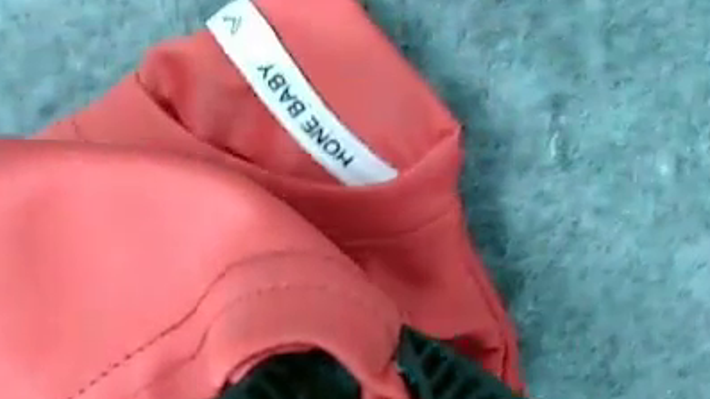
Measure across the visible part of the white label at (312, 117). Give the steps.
Physical size ≈ 4.9 cm
Endpoints: (219, 9), (369, 184)
Apparent size = √((369 - 219)² + (184 - 9)²) = 230 px
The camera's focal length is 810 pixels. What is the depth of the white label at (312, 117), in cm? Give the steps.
Distance from the camera = focal length × physical size / apparent size = 810 × 4.9 / 230 = 17.3 cm
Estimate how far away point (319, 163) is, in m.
0.173
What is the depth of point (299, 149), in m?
0.173
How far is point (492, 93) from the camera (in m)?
0.201
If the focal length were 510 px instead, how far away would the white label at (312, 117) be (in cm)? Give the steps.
Distance from the camera = focal length × physical size / apparent size = 510 × 4.9 / 230 = 10.9 cm
